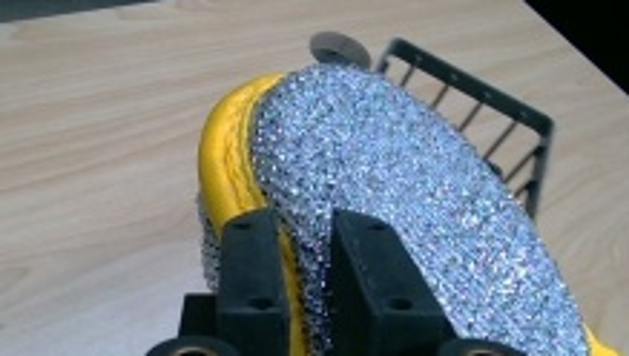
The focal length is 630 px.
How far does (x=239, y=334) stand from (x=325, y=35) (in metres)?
0.435

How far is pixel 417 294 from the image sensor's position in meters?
0.082

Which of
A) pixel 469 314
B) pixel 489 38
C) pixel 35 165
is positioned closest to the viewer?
pixel 469 314

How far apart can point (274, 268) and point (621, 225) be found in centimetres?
44.2

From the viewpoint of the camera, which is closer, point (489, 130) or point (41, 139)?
point (41, 139)

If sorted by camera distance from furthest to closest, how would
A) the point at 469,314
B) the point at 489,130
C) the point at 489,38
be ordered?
the point at 489,38, the point at 489,130, the point at 469,314

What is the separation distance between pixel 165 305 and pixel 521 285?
0.638ft

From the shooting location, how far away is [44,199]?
311 mm

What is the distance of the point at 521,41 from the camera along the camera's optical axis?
58.5 centimetres

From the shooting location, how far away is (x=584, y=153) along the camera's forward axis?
50.9cm

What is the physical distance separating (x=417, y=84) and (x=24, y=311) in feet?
1.073

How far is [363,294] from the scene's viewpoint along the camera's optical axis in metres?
0.082

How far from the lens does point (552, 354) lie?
139 millimetres

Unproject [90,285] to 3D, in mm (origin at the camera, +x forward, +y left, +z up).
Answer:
(290, 109, -52)

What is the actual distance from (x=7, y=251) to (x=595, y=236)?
377mm

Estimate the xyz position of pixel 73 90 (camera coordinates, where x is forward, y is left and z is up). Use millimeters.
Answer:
(365, 145, 53)

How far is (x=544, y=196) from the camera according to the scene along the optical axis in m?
0.457

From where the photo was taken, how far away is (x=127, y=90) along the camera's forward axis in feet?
1.251

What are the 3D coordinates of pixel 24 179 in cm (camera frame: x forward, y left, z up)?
(31.5, 15.3, 0.0)

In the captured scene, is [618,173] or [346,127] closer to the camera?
[346,127]

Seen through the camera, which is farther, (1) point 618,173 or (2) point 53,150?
(1) point 618,173

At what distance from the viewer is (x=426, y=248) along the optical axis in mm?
136

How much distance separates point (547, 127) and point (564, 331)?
0.192 metres
